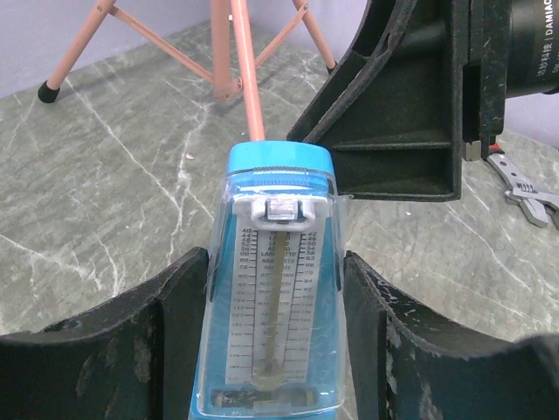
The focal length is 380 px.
Input: Would you say the surface at [550, 114] lies more than 220 millimeters from where the camera is? (Y/N)
Output: Y
Input: what is distance of the metal wrench @ [531, 187] to the camera
Use millimetres.
Output: About 430 millimeters
Input: please estimate depth for the surface at [32, 31]
Use millimetres.
Output: About 482 millimeters
Input: Could you estimate how far the surface at [182, 295] is from the camera? Use millimetres.
Output: About 104 millimeters
Input: i need the depth for the surface at [24, 25]
Use millimetres.
Output: About 473 millimeters
